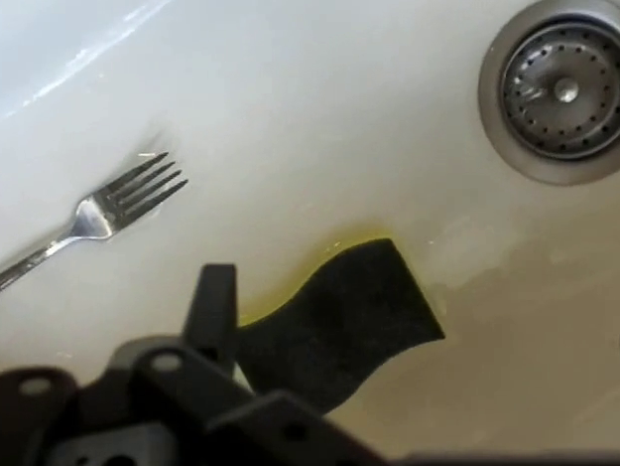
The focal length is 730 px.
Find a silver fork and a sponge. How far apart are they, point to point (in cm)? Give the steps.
Silver fork: pixel (126, 199), depth ≈ 42.3 cm
Sponge: pixel (355, 318), depth ≈ 42.3 cm
Offset across the image ≈ 15.0 cm
Depth offset = 42.3 - 42.3 = 0.0 cm
Distance = sqrt(offset across the image^2 + depth offset^2) = sqrt(15.0^2 + 0.0^2) = 15.0 cm
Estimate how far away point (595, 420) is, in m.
0.456
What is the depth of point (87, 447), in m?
0.110
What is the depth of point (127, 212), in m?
0.425
